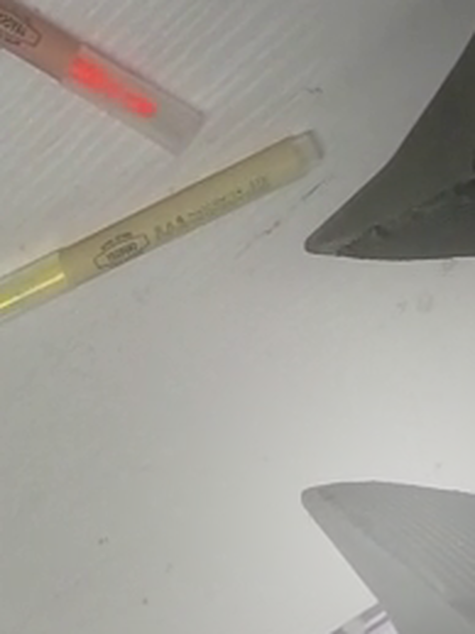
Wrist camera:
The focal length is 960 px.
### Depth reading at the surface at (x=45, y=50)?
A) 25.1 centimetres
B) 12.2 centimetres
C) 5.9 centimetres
A

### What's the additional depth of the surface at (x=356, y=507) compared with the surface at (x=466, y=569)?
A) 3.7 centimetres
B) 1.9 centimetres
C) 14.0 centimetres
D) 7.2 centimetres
A

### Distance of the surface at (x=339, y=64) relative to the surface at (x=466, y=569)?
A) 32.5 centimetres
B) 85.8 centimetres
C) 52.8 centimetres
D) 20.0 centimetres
D

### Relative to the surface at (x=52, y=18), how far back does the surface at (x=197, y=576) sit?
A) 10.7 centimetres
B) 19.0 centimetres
A

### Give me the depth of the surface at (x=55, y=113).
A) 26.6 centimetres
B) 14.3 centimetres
A

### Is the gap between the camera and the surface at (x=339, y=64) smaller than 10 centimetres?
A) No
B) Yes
A

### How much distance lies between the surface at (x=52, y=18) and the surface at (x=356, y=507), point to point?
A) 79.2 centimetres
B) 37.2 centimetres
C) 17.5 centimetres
C

